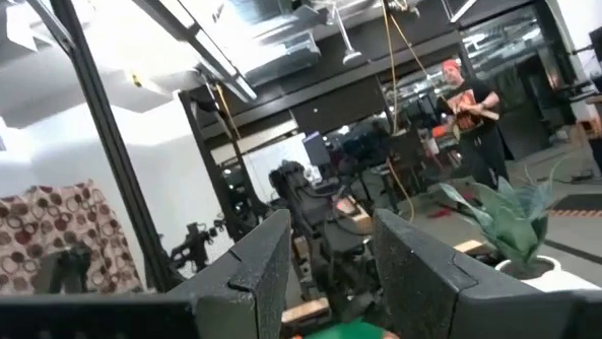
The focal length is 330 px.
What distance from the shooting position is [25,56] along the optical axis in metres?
2.996

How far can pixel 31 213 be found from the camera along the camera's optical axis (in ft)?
8.406

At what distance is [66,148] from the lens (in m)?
3.336

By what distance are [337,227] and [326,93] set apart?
4.769 m

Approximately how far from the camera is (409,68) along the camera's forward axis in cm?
504.7

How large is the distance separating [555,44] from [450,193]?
575.5 centimetres

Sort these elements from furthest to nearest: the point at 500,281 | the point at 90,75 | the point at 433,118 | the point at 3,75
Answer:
the point at 433,118, the point at 3,75, the point at 90,75, the point at 500,281

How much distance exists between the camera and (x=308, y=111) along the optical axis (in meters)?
5.178

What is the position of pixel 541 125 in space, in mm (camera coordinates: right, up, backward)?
(3587, 658, -4839)

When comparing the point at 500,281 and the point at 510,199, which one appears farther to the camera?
the point at 510,199

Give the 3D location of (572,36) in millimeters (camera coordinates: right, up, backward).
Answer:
(3690, 1816, -4420)

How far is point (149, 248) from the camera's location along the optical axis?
2.490 feet

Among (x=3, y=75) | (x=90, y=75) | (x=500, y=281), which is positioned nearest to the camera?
(x=500, y=281)

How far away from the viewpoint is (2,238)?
2.285 meters

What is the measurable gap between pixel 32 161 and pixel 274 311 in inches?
161.67

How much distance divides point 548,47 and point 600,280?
13.676ft

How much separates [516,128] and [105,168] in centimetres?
546.2

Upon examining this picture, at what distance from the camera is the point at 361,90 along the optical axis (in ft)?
16.773

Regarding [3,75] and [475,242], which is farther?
[3,75]

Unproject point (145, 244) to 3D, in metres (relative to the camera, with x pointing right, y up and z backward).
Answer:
(-0.355, -0.171, -0.759)

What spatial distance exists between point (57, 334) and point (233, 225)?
8.068 ft

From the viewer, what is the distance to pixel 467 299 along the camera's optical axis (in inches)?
2.16

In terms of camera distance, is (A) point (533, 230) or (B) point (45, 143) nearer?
(A) point (533, 230)
